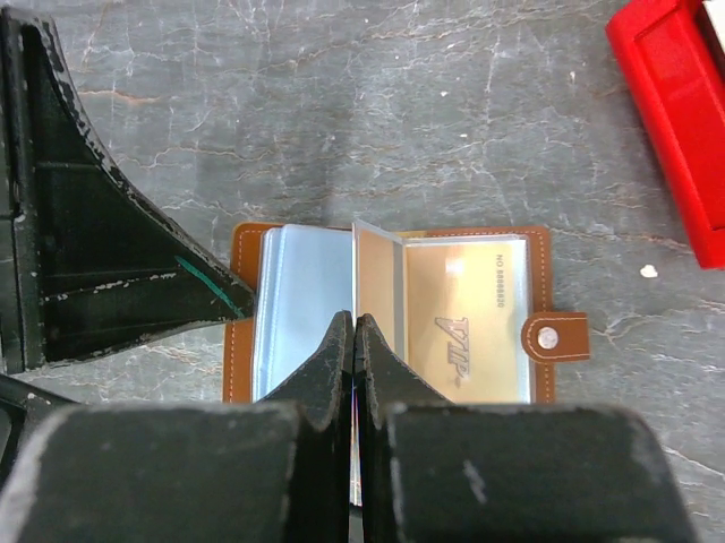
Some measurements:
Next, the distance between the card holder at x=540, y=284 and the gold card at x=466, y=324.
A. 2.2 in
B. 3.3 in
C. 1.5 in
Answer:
C.
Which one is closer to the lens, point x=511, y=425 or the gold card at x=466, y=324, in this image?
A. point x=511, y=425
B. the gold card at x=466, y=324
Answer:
A.
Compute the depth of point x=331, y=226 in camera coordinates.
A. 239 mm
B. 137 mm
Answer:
A.
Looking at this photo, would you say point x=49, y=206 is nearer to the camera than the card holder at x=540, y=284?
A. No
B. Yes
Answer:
B.
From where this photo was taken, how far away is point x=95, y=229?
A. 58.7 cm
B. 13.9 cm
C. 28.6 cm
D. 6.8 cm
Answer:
B.
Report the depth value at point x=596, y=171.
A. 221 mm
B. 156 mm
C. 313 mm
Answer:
A.
